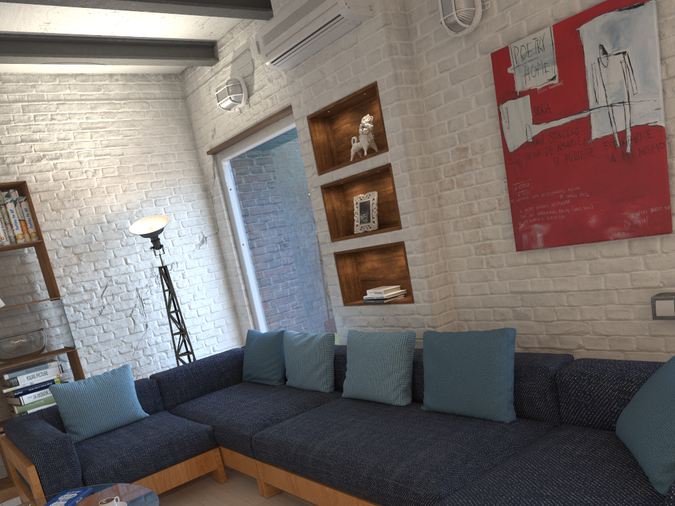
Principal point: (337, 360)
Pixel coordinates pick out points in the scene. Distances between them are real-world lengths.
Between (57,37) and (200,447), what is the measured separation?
2946mm

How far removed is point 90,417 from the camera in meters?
3.73

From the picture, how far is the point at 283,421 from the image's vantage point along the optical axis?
3.26 meters

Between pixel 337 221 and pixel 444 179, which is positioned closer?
pixel 444 179

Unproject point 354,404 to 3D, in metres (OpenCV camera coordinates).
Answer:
(0.10, 0.25, 3.28)

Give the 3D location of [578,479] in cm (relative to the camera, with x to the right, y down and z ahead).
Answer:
(81, 40, 193)

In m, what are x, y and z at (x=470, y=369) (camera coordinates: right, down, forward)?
(0.61, 0.05, 2.65)

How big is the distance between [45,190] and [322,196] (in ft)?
7.71

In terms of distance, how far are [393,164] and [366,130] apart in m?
0.33

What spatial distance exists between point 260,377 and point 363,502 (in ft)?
6.23

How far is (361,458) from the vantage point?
2.53 metres

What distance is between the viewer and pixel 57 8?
11.6 feet

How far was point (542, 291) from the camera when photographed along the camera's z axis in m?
2.93

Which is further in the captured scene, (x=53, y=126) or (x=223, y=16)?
(x=53, y=126)

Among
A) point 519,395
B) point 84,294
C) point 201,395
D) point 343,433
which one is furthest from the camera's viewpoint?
point 84,294

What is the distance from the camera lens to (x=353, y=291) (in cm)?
399

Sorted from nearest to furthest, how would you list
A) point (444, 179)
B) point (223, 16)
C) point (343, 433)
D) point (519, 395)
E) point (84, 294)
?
point (519, 395) → point (343, 433) → point (444, 179) → point (223, 16) → point (84, 294)

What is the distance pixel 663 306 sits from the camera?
2.41m

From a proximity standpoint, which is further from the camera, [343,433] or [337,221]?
[337,221]

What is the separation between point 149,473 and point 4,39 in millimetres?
2973

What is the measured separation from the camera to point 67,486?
10.1 feet

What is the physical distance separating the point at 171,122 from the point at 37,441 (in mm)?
3316

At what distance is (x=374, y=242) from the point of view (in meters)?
3.54
